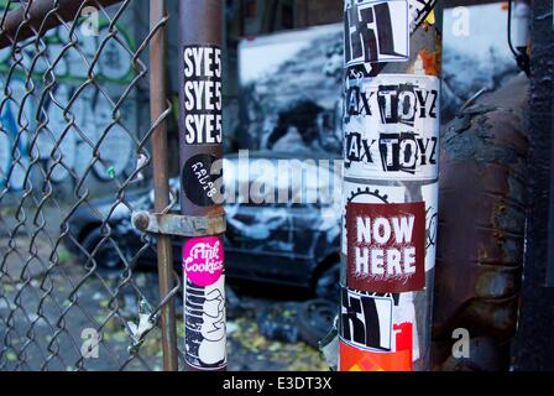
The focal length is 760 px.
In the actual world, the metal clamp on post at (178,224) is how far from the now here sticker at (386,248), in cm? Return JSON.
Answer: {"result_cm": 25.5}
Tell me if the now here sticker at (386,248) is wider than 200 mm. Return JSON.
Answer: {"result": false}
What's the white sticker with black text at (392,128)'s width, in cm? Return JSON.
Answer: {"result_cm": 12.0}
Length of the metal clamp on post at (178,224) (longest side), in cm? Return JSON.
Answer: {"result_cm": 11.4}
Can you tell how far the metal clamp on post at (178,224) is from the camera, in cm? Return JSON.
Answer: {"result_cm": 93.5}
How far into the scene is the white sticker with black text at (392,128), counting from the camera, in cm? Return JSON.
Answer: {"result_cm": 86.5}
